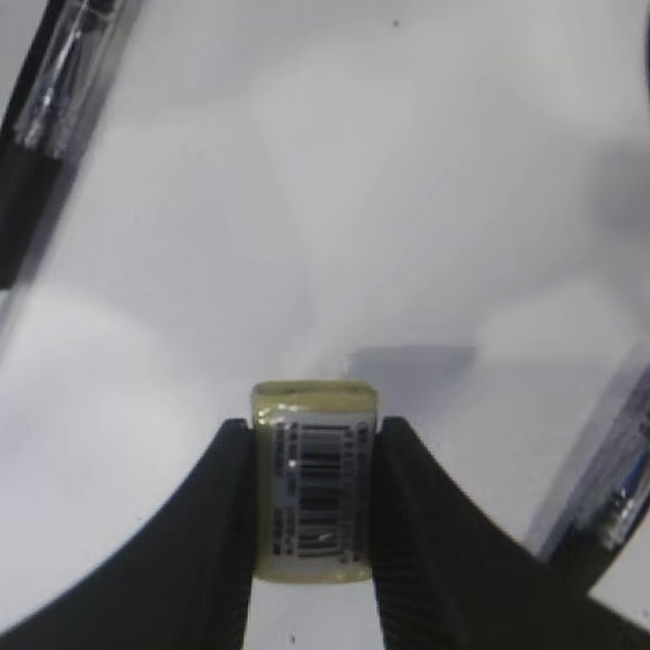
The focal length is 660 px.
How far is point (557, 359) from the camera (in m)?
0.150
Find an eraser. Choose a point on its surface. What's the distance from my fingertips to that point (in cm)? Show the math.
Where the fingertips would meet: pixel (310, 438), depth ≈ 12.1 cm
Eraser: pixel (314, 494), depth ≈ 10.8 cm
Ahead = object depth - fingertip depth = 10.8 - 12.1 = -1.3 cm
Right of the fingertips ≈ 0.1 cm
Down from the fingertips ≈ 0.6 cm
Total distance = √(ahead² + right² + down²) = √((-1.3)² + 0.1² + 0.6²) = 1.4 cm
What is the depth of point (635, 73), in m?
0.140
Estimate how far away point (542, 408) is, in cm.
15.1
